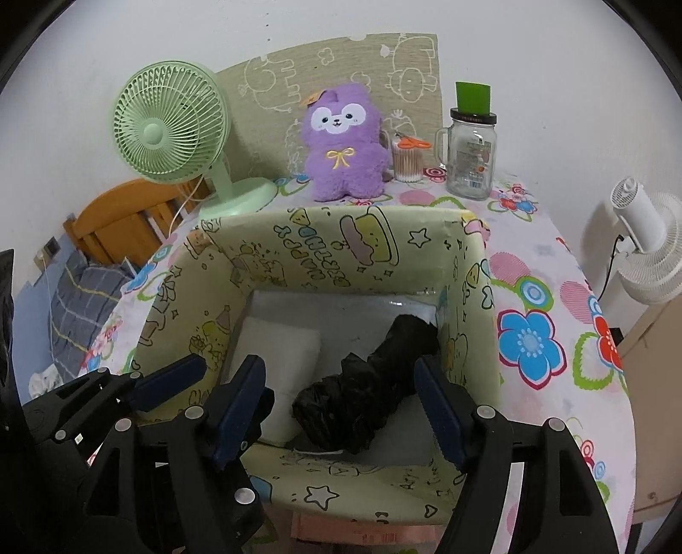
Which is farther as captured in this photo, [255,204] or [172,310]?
[255,204]

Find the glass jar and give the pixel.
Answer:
[471,164]

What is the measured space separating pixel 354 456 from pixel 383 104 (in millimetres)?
523

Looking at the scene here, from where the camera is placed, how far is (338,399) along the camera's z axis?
0.146 m

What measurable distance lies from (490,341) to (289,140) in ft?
1.744

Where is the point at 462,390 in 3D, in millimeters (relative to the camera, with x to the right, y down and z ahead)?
(45, 36, 83)

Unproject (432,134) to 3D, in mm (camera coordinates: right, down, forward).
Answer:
(179, -304, 419)

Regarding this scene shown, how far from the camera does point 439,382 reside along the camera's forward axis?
8.9 centimetres

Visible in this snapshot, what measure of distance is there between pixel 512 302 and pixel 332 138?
338 millimetres

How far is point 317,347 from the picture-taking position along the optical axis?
18.8cm

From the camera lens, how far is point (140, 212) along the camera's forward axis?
63.1 cm

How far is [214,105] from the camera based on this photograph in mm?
262

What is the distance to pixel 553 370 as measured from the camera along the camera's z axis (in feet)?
0.544

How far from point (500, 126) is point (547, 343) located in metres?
0.430

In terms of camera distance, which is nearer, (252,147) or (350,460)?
(350,460)

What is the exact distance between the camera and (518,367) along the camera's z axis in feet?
0.585

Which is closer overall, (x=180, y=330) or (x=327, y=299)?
(x=180, y=330)

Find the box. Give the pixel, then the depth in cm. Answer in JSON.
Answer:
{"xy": [341, 256], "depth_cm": 17.9}

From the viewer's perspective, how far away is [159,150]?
0.908 ft
